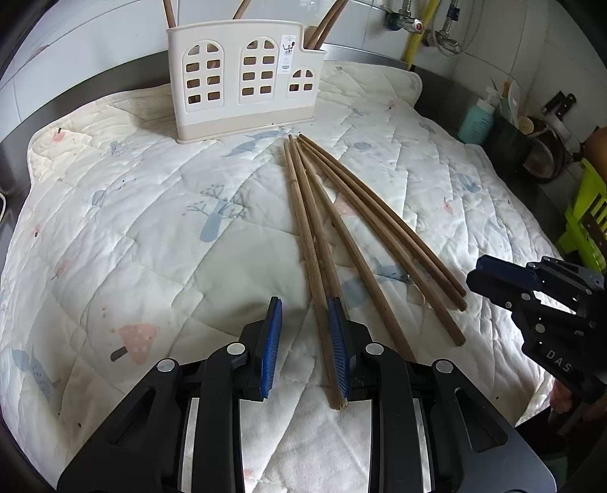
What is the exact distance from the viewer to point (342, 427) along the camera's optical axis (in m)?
0.092

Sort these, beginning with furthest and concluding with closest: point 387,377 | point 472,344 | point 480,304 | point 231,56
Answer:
point 231,56, point 480,304, point 472,344, point 387,377

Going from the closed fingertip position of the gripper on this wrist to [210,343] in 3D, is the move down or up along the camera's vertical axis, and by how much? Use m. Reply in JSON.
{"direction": "down", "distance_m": 0.018}

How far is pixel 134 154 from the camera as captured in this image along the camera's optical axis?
0.207m

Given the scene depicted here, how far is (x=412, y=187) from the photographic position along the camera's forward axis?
22.4 cm

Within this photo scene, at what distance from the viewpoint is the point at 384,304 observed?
0.134 metres

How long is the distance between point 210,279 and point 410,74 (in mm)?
520

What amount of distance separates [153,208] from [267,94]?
180 millimetres

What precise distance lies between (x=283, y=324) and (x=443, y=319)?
107mm

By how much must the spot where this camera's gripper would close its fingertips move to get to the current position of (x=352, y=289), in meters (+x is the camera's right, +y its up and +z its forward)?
(0.029, 0.007, 0.012)

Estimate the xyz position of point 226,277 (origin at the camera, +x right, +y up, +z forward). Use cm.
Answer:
(-4.9, -1.9, 13.6)

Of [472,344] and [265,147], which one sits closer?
[472,344]

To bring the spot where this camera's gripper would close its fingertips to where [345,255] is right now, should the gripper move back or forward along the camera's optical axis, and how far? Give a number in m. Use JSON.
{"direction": "forward", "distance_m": 0.027}

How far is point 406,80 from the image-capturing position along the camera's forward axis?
36.8 cm

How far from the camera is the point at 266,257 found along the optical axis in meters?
0.149

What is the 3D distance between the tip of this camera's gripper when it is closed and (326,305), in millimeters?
13

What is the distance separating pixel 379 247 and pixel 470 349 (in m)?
0.104

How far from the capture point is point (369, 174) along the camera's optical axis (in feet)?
0.738

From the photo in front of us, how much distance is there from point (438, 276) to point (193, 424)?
0.181m

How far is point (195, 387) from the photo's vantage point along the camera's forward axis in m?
0.062

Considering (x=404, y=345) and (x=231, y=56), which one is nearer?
(x=404, y=345)

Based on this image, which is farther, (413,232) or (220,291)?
(413,232)

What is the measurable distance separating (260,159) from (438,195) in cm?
19.4

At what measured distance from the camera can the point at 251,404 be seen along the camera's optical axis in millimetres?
94

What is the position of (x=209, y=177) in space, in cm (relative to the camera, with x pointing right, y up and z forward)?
(-8.7, 6.1, 19.1)

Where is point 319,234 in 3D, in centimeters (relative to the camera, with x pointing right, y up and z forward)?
(0.9, 0.7, 16.3)

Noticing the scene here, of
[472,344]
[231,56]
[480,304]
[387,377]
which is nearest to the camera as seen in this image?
[387,377]
